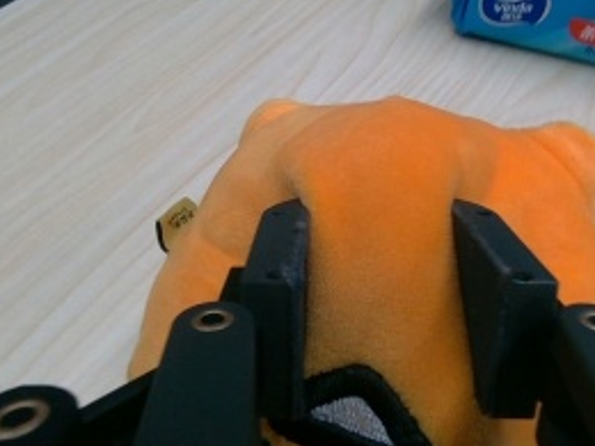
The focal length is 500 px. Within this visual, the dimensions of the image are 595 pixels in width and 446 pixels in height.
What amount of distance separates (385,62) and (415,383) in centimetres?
23.5

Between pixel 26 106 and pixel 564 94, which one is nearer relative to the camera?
pixel 564 94

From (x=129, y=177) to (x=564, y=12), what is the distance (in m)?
0.241

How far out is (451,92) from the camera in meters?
0.267

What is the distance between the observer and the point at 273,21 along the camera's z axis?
1.054ft

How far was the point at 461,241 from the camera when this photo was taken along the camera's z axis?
0.092 meters

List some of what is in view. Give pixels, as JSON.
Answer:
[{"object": "plush toy", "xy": [385, 147]}]

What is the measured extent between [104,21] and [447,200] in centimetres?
31.7

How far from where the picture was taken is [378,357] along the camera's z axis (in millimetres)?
90

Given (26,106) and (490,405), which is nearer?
(490,405)

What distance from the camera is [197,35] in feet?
1.052

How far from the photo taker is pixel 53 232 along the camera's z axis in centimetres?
24.1

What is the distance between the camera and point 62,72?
312 mm

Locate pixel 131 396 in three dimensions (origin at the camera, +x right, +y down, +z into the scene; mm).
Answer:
(-22, 24, 70)

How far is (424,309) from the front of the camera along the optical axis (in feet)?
0.297

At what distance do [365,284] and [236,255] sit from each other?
39 millimetres

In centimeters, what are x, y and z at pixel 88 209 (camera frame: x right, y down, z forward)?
(-10.1, -0.7, 24.7)

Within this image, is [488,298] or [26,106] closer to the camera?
[488,298]
